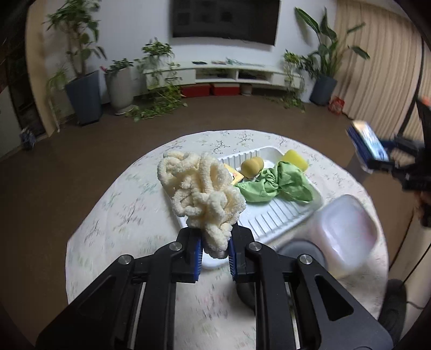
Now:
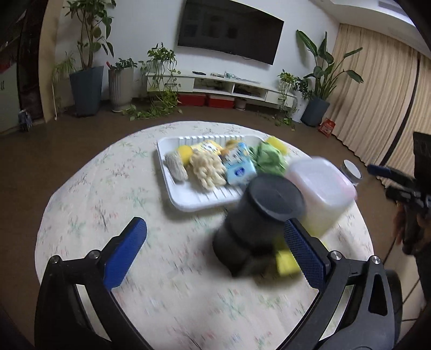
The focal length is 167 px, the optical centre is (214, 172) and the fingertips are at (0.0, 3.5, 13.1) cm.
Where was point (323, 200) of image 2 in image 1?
[345, 262]
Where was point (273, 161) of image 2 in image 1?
[295, 181]
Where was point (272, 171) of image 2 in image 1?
[295, 192]
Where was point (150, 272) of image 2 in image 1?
[182, 321]
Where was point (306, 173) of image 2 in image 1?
[330, 225]
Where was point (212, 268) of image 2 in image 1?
[237, 310]
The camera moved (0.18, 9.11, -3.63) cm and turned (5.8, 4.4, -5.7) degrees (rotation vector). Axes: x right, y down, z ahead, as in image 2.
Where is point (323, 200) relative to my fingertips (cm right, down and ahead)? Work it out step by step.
Match in image 1: (345, 262)
Lens distortion: too large to triangulate
Estimated depth ≈ 15.0 cm
Right of the camera ≈ 11.9 cm
Down from the camera ≈ 3.1 cm
Offset = (right, down, depth) − fingertips = (11.9, 3.1, 15.0) − (0.0, 3.5, 13.1) = (11.9, -0.4, 1.9) cm
Between the fingers? no
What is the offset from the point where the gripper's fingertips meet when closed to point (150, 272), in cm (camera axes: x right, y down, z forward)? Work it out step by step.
Match in image 1: (182, 321)
Lens distortion: too large to triangulate
Estimated depth ≈ 16.7 cm
Right of the camera ≈ -7.8 cm
Down from the camera ≈ 12.4 cm
Offset = (right, down, depth) − fingertips = (-7.8, 12.4, 16.7) − (0.0, 3.5, 13.1) = (-7.8, 8.9, 3.6) cm
Between the fingers? no
